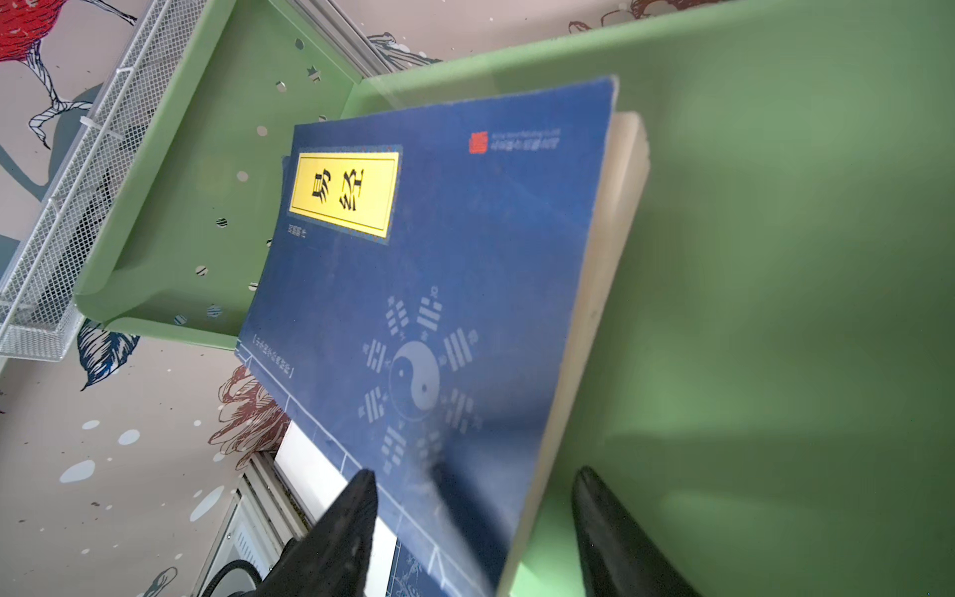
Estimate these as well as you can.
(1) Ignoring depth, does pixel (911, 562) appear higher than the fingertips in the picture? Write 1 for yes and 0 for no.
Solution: 0
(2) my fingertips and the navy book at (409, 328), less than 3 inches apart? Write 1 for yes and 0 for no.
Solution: 1
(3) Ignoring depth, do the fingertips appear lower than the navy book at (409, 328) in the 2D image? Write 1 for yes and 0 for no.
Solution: 1
